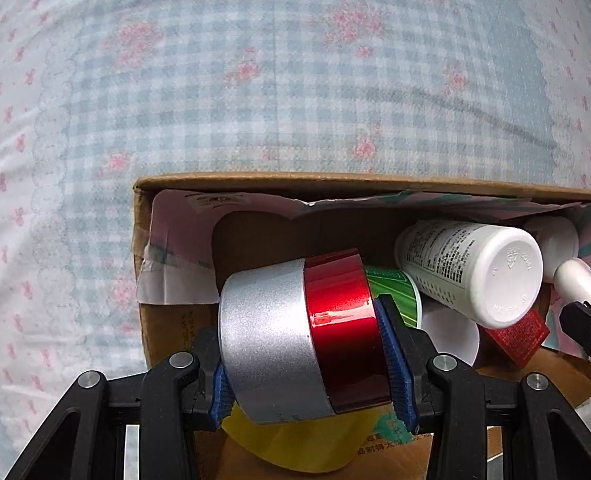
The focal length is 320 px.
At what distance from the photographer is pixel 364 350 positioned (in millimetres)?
78

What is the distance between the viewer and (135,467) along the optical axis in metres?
0.214

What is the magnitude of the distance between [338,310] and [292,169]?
5.57 inches

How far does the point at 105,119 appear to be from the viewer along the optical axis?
192 millimetres

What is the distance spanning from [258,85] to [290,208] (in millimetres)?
100

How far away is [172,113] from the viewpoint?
196 mm

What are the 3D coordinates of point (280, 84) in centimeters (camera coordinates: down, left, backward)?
(-10.5, 1.1, -20.0)

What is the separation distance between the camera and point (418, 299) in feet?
0.533

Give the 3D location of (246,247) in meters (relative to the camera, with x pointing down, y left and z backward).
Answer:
(0.005, 0.031, -0.202)

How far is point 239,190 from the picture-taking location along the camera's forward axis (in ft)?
0.385

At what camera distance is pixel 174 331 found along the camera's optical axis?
0.438 ft

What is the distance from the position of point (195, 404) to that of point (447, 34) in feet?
0.957

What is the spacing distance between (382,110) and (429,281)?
124 millimetres

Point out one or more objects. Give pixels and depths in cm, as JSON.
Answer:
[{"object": "silver-and-red can", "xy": [299, 336], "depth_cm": 7.9}]

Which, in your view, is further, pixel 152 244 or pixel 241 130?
pixel 241 130

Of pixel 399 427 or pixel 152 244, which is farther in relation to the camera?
pixel 399 427

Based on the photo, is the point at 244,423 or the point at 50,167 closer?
the point at 244,423

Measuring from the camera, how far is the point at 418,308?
6.31 inches
